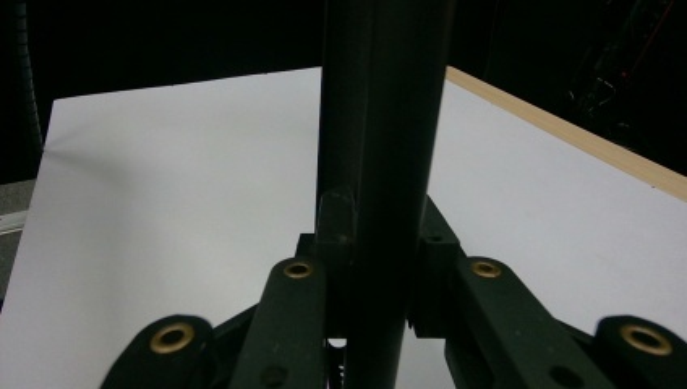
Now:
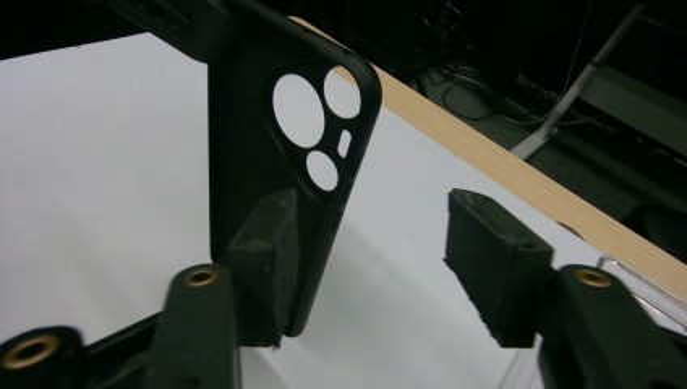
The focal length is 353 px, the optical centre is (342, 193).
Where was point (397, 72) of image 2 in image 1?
hidden
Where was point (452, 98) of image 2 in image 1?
hidden
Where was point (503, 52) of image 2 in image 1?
[674, 127]
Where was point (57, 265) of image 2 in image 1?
[230, 221]
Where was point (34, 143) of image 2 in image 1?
[226, 133]
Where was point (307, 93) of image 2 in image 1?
[464, 117]
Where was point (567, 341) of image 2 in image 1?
on the gripper
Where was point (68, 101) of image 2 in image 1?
[255, 107]
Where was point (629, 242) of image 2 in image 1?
out of view
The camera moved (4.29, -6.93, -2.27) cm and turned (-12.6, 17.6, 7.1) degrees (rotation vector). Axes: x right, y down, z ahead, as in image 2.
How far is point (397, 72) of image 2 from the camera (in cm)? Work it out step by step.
In image 1: hidden, so can't triangulate
Depth ≈ 166.4 cm
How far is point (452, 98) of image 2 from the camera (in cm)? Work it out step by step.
In image 1: hidden, so can't triangulate
Depth ≈ 171.0 cm
